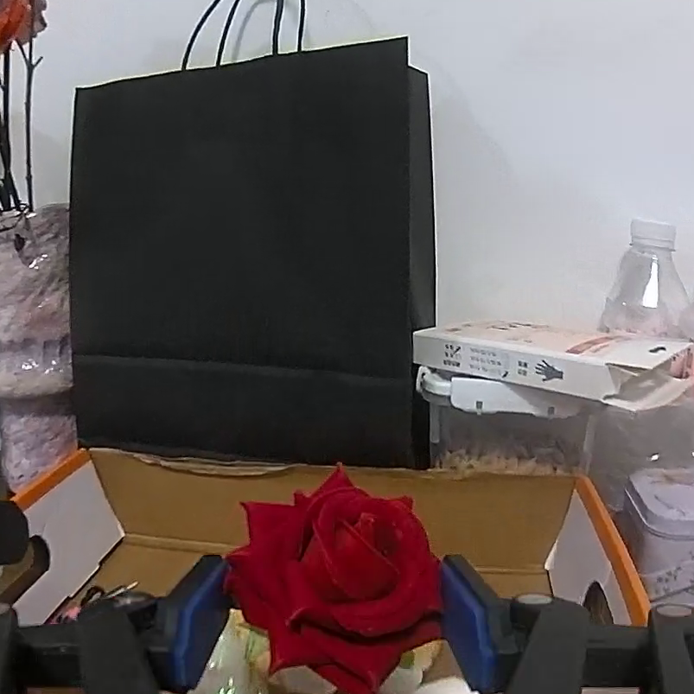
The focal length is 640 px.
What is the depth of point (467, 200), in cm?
44.4
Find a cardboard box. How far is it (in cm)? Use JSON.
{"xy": [617, 369], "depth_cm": 31.3}
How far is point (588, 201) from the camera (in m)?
0.418
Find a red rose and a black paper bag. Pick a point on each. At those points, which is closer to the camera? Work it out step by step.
Red rose: pixel (334, 572), depth ~ 12.7 cm
Black paper bag: pixel (252, 209), depth ~ 37.7 cm
Compare the depths: 12.7 < 37.7
Closer: red rose
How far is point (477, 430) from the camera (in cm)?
39.0
